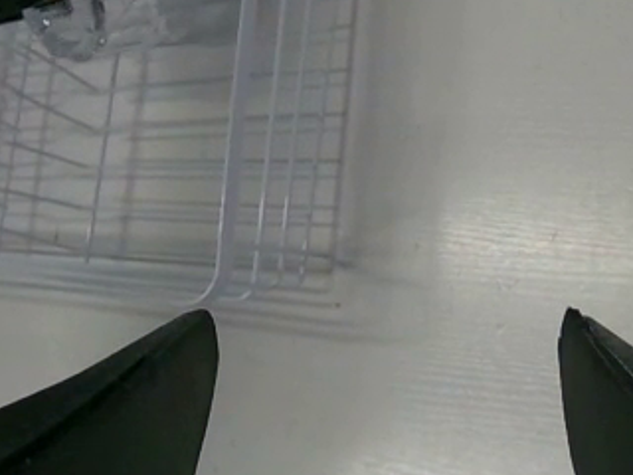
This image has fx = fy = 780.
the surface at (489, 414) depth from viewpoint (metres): 0.417
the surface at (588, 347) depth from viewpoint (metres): 0.119
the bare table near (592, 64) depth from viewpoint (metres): 0.406
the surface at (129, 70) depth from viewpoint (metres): 0.622
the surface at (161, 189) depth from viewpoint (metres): 0.585
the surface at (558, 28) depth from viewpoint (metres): 0.419
